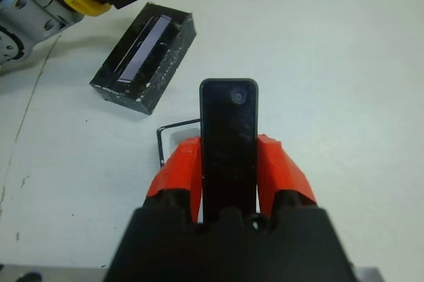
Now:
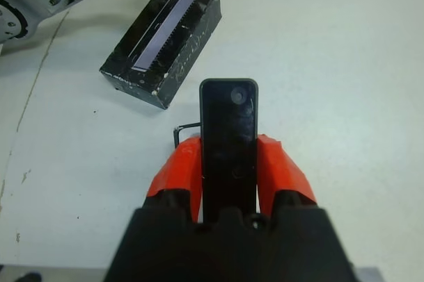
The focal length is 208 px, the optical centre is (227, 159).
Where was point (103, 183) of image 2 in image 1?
[95, 183]
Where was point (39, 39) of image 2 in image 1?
[34, 60]
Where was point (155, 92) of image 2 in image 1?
[139, 99]
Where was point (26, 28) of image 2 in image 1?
[23, 50]
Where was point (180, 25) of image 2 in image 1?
[159, 42]
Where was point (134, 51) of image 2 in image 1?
[119, 66]
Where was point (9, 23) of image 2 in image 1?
[7, 47]
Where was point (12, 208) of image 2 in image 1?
[12, 211]
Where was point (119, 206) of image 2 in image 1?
[110, 202]
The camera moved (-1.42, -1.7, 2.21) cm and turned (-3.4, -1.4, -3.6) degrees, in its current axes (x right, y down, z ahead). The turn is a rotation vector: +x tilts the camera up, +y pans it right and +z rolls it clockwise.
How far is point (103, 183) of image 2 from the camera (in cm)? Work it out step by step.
In image 1: (95, 183)
Lens distortion: small
Without the rotation = (95, 183) rotated by (3.4, 1.4, 3.6) degrees = (102, 162)
Shift in y = 162 - 183 = -21 px
Pixels from centre = 162 - 159 = 3 px
Depth = (focal length × move down - pixels from centre × move ahead) / shift = (208 × (-1.7) - 3 × 2.21) / (-21) = (-353.6 - 6.63) / (-21) = -360.23 / (-21) = 17.2 cm
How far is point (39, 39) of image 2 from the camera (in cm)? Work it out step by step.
In image 1: (34, 60)
Lens distortion: too large to triangulate
Depth by eye ≈ 21.1 cm
